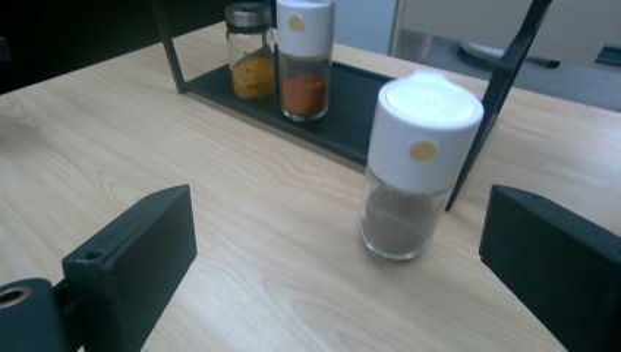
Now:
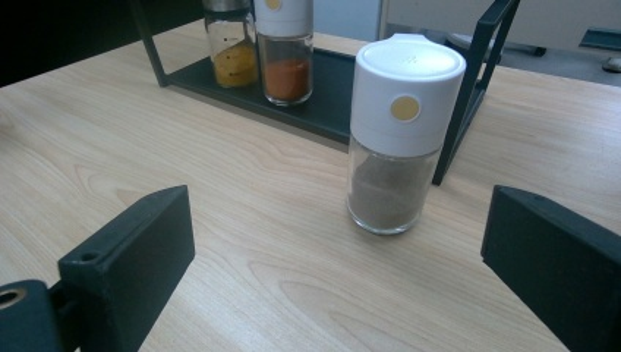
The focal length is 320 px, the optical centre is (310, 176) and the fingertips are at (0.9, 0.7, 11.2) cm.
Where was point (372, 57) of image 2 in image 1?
[394, 98]
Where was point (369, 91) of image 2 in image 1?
[389, 132]
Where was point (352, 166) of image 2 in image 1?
[367, 193]
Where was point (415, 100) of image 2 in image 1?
[433, 144]
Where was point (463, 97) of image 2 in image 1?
[479, 136]
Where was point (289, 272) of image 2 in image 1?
[301, 291]
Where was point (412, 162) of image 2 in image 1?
[425, 197]
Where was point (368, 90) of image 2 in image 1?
[388, 131]
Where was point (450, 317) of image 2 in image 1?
[453, 346]
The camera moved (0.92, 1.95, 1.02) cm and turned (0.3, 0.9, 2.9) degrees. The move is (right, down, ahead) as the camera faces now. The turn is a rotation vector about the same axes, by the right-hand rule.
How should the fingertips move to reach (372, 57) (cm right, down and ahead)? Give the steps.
Same point in image 1: (394, 98)
Lens distortion: small
Corrected for the turn = (394, 98) rotated by (-0.3, -0.9, -2.9) degrees = (385, 96)
Parallax in y = 96 − 57 = 39 px
Pixels from centre = 96 − 176 = -80 px
Depth = (focal length × move down − pixels from centre × move ahead) ÷ parallax = (320 × 1.95 − (-80) × 1.02) ÷ 39 = (624 − (-81.6)) ÷ 39 = 705.6 ÷ 39 = 18.1 cm
Right of the camera = (x − centre x) × depth ÷ focal length = (372 − 310) × 18.1 ÷ 320 = 3.5 cm
Down from the camera = (y − centre y) × depth ÷ focal length = (57 − 176) × 18.1 ÷ 320 = -6.7 cm
Offset = (right, down, depth) − fingertips = (3.5, -6.7, 18.1) − (0.9, 0.7, 11.2) = (2.6, -7.4, 6.9) cm
Between the fingers? no
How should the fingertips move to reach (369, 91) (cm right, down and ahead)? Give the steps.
Same point in image 1: (389, 132)
Lens distortion: small
Corrected for the turn = (389, 132) rotated by (-0.3, -0.9, -2.9) degrees = (381, 130)
Parallax in y = 130 − 91 = 39 px
Pixels from centre = 130 − 176 = -46 px
Depth = (focal length × move down − pixels from centre × move ahead) ÷ parallax = (320 × 1.95 − (-46) × 1.02) ÷ 39 = (624 − (-46.92)) ÷ 39 = 670.92 ÷ 39 = 17.2 cm
Right of the camera = (x − centre x) × depth ÷ focal length = (369 − 310) × 17.2 ÷ 320 = 3.2 cm
Down from the camera = (y − centre y) × depth ÷ focal length = (91 − 176) × 17.2 ÷ 320 = -4.6 cm
Offset = (right, down, depth) − fingertips = (3.2, -4.6, 17.2) − (0.9, 0.7, 11.2) = (2.3, -5.3, 6.0) cm
Between the fingers? no
